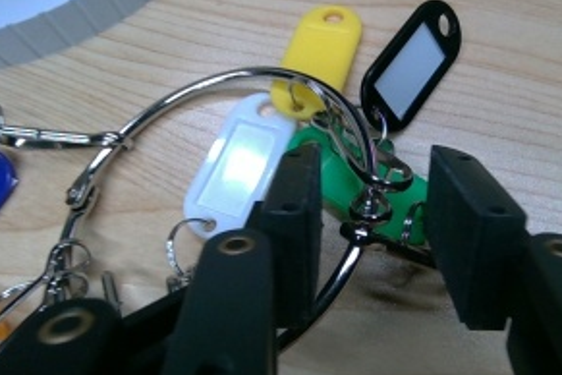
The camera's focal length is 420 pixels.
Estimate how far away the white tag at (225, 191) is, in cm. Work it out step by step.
Real size: about 4.3 cm
Endpoints: (201, 236), (271, 109)
Size in pixels = sqrt((271 - 201)^2 + (236 - 109)^2) = 145 px
Depth = focal length * real size / size in pixels = 420 * 4.3 / 145 = 12.5 cm
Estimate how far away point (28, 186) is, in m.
0.124
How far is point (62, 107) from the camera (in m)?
0.134
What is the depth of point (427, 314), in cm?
10.8
